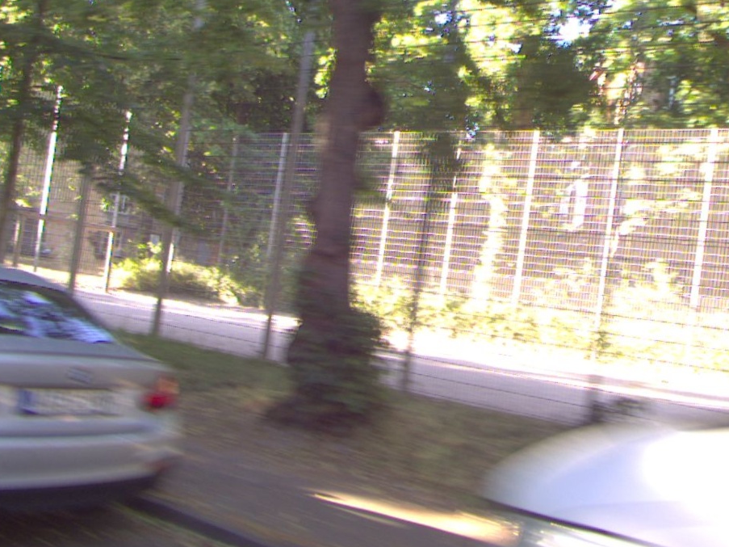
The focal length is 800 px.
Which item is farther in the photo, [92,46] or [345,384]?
[92,46]

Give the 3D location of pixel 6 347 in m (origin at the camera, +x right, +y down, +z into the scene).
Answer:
(-1.73, 0.35, 4.12)

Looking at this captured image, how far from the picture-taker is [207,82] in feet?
43.2

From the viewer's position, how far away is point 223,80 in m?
13.0

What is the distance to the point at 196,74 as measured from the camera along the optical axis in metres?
13.0

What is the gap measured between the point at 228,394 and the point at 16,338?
455 cm

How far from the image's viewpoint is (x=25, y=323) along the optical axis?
457 cm

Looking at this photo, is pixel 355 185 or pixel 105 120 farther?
pixel 105 120

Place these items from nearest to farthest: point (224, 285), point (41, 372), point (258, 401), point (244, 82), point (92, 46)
point (41, 372) → point (258, 401) → point (92, 46) → point (244, 82) → point (224, 285)

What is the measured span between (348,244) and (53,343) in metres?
3.40

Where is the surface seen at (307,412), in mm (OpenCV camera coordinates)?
(-488, 1177, 7067)

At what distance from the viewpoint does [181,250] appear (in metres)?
13.2

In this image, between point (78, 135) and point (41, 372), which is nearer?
point (41, 372)

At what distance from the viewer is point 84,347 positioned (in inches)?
179

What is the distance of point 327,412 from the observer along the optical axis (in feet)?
23.6

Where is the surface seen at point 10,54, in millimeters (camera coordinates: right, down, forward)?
(-4783, -2861, 11603)

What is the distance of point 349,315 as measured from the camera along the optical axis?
759 centimetres

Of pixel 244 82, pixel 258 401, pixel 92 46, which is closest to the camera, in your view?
pixel 258 401

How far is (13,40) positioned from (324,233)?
273 inches

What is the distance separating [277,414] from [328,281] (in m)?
1.30

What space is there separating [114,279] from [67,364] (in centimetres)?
2640

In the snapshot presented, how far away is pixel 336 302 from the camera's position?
7.44 meters

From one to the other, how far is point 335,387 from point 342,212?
156 cm
